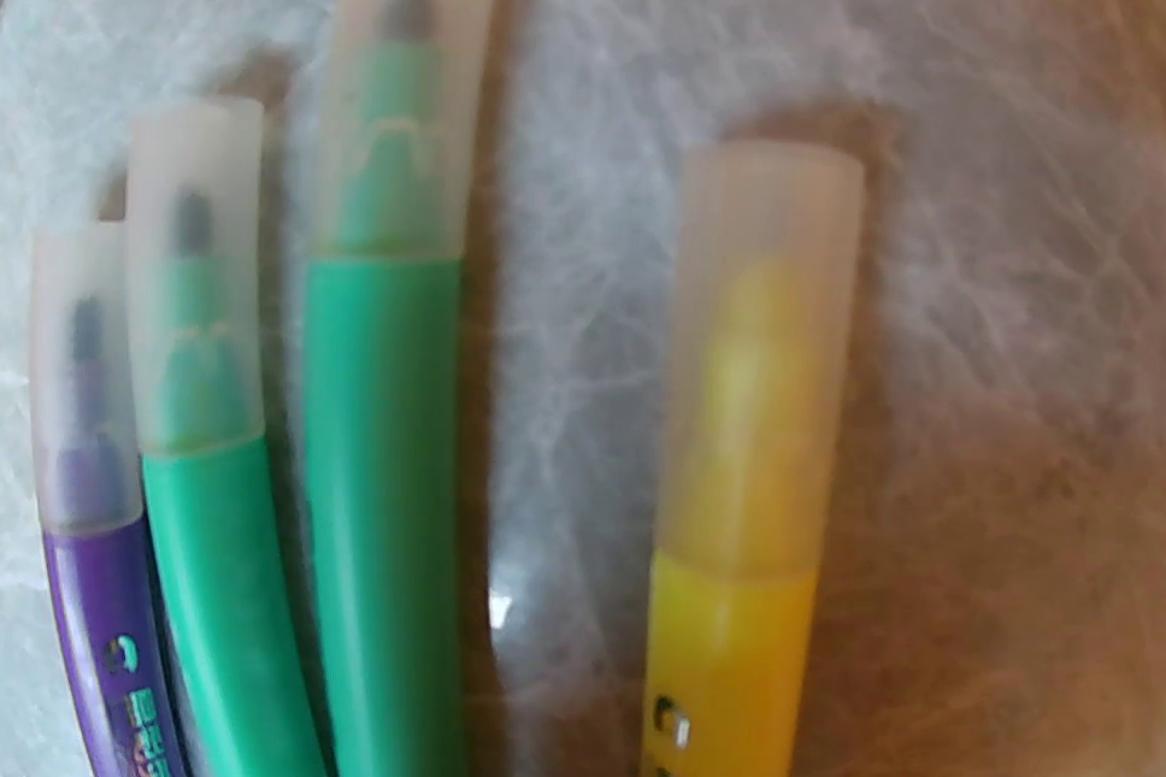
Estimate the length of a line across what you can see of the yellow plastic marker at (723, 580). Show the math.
Physical size ≈ 1.5 cm
Endpoints: (652, 575), (814, 588)
Size in the image = sqrt((814 - 652)^2 + (588 - 575)^2) = 163 px
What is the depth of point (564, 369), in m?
0.077
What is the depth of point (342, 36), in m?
0.066
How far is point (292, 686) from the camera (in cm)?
8.0
